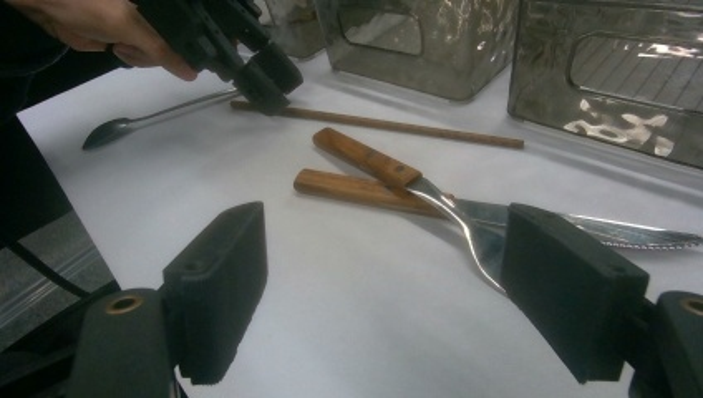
[request] What's farther from the viewpoint: the spot at pixel (x=393, y=37) or the spot at pixel (x=431, y=204)?
[reply] spot at pixel (x=393, y=37)
[request] I need to know: is the spot at pixel (x=423, y=247) nearer the camera than the spot at pixel (x=645, y=324) is? (yes/no)
[reply] no
[request] the depth at the spot at pixel (x=322, y=116) in inches? Digits only.
[reply] 11.3
[request] Can you tell if the spot at pixel (x=528, y=334) is more than 3 inches away from the camera? (yes/no)
[reply] yes
